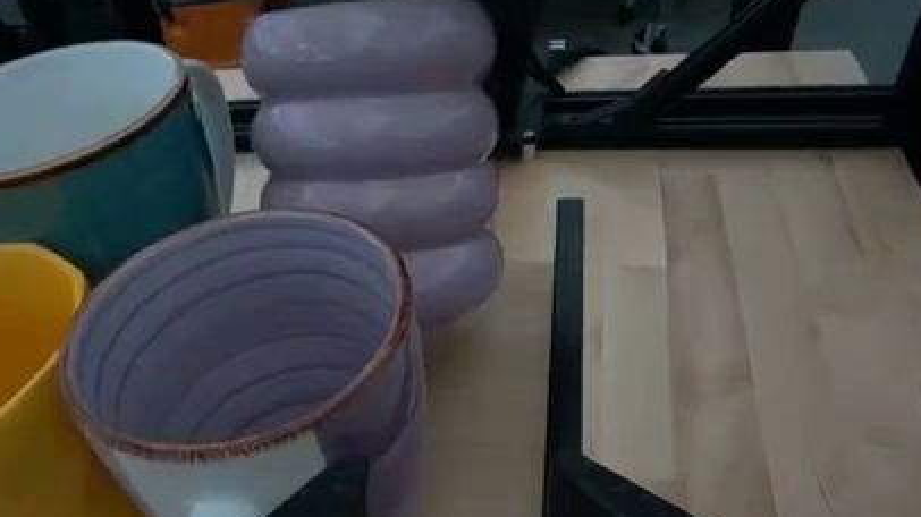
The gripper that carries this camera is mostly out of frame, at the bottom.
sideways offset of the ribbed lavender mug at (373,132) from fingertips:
0.02 metres left
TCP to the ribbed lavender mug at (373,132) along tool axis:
0.14 metres
